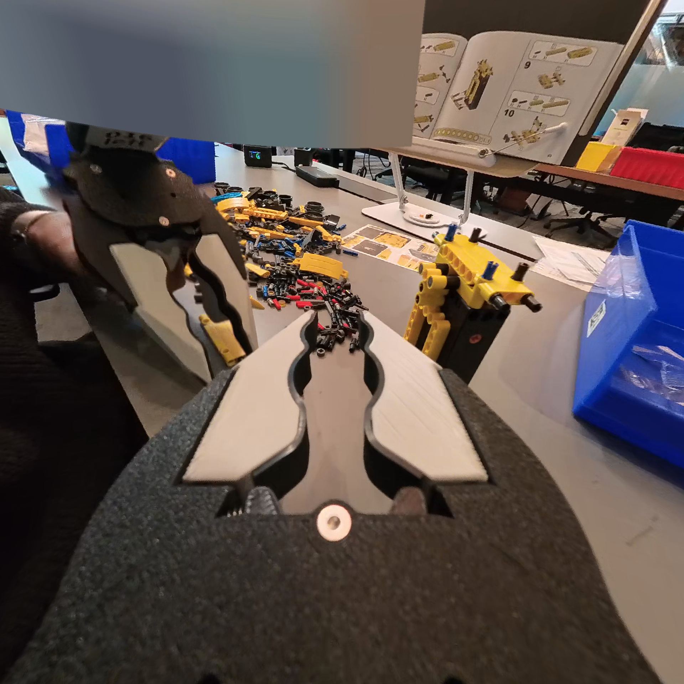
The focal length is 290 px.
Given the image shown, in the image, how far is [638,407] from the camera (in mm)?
190

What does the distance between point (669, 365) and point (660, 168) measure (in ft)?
4.892

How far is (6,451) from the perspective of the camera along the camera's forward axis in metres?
0.163

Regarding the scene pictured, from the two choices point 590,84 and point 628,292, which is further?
point 590,84

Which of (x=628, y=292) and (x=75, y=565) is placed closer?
(x=75, y=565)

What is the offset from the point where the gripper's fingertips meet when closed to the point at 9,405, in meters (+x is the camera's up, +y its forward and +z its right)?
(-0.053, 0.022, -0.202)

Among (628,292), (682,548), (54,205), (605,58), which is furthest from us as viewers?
(54,205)

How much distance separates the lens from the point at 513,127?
15.17 inches

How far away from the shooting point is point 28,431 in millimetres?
177

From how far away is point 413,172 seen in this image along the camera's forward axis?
2.220m

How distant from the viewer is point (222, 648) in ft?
0.128

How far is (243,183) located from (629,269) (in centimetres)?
71.3

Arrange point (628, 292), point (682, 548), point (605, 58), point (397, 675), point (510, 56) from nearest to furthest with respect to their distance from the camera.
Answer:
point (397, 675), point (682, 548), point (628, 292), point (605, 58), point (510, 56)

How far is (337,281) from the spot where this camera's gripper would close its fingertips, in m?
0.228

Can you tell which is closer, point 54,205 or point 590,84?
point 590,84

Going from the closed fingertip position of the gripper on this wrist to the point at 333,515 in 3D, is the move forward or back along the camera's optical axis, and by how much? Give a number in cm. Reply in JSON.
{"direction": "back", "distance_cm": 9.7}

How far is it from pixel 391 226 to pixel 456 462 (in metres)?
0.555

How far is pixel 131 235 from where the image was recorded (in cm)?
18.8

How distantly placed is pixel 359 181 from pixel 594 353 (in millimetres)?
765

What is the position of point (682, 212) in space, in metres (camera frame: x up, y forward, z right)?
(0.616, 1.361, 1.613)

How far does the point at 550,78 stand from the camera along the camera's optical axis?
1.181 feet

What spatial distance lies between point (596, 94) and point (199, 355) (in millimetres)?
529

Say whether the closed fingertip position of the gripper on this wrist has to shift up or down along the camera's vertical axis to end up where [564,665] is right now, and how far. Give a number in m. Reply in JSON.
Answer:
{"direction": "down", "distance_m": 0.057}

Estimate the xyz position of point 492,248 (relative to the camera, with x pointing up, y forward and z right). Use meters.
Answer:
(0.170, 0.521, 0.273)

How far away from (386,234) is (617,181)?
1.382 metres

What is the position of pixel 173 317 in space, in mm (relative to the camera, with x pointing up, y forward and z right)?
(15, 181, -106)

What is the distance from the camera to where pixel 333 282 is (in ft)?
1.204
